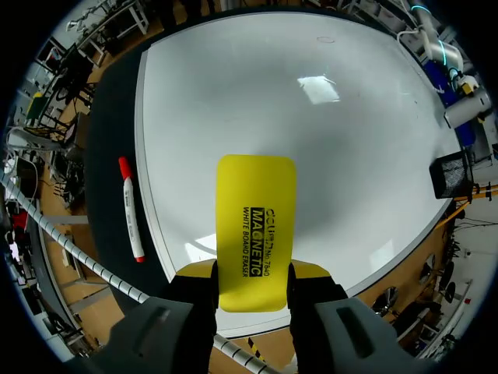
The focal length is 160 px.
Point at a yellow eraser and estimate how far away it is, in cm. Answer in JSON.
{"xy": [254, 185], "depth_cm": 8.9}
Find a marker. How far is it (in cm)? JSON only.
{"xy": [125, 167], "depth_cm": 18.1}
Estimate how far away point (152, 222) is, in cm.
17.6
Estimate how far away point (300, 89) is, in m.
0.19
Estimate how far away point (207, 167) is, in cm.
18.1
